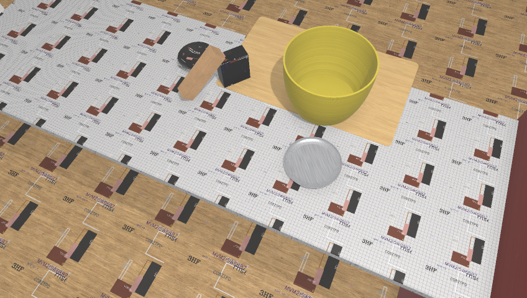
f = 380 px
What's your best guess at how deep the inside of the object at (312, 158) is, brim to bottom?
9 millimetres

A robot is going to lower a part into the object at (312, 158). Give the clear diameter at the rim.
156 millimetres

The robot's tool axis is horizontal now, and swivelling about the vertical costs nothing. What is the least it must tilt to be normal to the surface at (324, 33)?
1°

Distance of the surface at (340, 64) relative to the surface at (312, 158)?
319 millimetres

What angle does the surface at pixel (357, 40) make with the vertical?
1°

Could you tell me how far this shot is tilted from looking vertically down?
30°

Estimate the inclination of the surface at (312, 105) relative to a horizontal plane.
87°

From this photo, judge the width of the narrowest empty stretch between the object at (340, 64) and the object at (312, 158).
42 millimetres

